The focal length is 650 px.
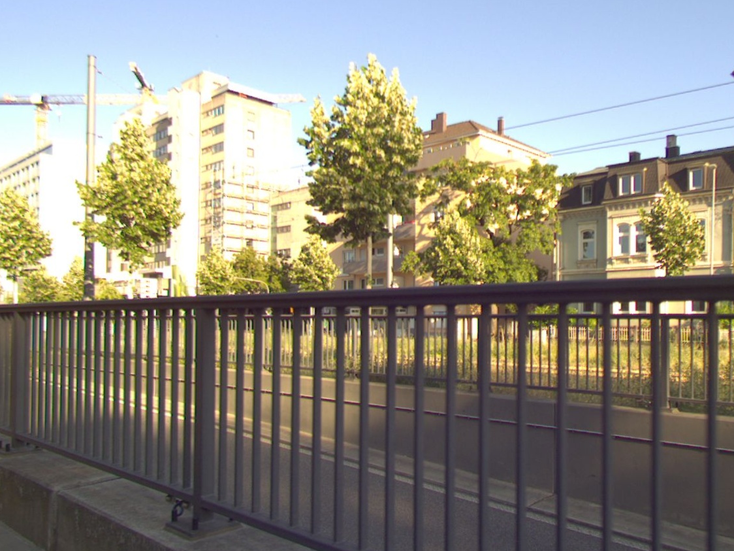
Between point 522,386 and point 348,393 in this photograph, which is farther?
point 348,393

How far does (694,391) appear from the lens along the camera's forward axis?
7144 millimetres

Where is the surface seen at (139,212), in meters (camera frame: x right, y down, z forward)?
(-6.20, -1.68, 18.80)

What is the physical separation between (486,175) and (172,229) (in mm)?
28775

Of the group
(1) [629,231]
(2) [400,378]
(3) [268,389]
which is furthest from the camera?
(1) [629,231]

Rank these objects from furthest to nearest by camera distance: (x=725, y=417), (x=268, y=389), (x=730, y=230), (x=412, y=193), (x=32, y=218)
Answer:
(x=730, y=230), (x=32, y=218), (x=412, y=193), (x=268, y=389), (x=725, y=417)

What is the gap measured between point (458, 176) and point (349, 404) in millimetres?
35837

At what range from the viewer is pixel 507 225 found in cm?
4653

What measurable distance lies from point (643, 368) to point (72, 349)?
17.3 meters

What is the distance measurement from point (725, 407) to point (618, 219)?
3800cm

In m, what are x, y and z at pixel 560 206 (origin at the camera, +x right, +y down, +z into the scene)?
(14.20, -4.94, 46.72)

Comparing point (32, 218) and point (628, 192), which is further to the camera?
point (628, 192)

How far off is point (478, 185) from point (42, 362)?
43054 millimetres

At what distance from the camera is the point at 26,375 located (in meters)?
4.60

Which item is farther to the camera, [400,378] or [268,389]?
[268,389]

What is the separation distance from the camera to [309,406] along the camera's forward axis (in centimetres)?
1054

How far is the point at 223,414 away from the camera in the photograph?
12.3 meters

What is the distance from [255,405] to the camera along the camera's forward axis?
38.2ft

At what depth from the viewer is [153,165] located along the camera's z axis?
20.0m

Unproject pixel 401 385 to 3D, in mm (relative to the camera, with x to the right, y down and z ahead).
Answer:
(514, 1562, 9428)

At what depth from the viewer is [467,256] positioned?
27842 mm

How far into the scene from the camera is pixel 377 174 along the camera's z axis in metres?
11.4

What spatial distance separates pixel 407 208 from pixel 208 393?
5142 mm
